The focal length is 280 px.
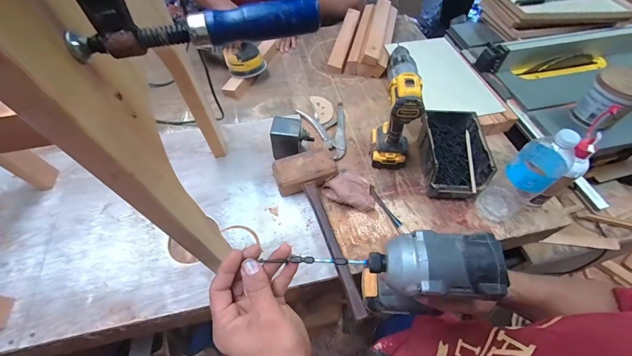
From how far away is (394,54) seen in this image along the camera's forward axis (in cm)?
62.7

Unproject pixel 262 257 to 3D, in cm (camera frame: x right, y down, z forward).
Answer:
(-11.3, 16.9, 59.6)

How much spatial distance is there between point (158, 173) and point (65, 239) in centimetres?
49.1

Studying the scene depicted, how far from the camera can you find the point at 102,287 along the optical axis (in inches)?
22.22

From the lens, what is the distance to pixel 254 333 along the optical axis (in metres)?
0.248

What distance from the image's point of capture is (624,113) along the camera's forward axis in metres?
0.713

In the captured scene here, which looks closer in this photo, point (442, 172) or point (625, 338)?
point (625, 338)

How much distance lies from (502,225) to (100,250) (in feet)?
2.922

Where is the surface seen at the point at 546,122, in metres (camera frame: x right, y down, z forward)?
(0.663, -0.159, 0.803)

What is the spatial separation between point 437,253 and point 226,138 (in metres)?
0.668

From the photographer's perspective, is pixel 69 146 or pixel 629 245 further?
pixel 629 245

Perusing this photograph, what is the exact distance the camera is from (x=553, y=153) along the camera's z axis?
0.502 meters

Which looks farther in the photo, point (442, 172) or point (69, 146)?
point (442, 172)

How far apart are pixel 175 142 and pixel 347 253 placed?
0.550m

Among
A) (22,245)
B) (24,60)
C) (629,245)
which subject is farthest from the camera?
(629,245)

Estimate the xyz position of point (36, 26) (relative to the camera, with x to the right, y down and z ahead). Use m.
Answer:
(-0.185, -0.100, 0.185)

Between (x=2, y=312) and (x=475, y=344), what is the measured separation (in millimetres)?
782

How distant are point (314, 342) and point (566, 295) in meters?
1.103

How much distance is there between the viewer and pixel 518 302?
1.058 ft

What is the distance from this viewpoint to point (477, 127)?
0.669 m

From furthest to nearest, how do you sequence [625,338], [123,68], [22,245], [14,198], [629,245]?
1. [629,245]
2. [14,198]
3. [22,245]
4. [123,68]
5. [625,338]

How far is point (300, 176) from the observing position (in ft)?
2.085

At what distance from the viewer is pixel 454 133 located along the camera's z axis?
689 millimetres
